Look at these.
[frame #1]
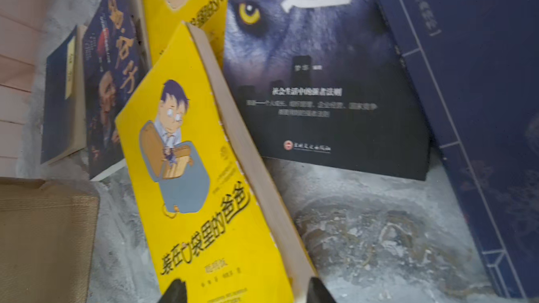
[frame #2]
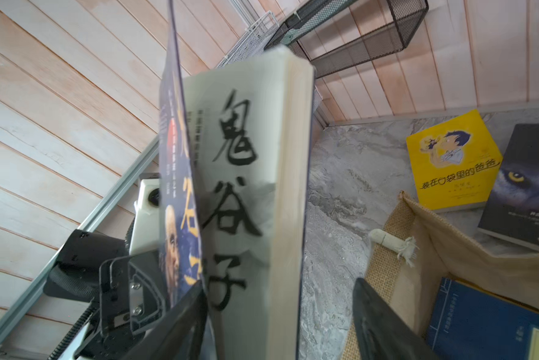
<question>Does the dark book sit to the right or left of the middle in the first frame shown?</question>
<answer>left</answer>
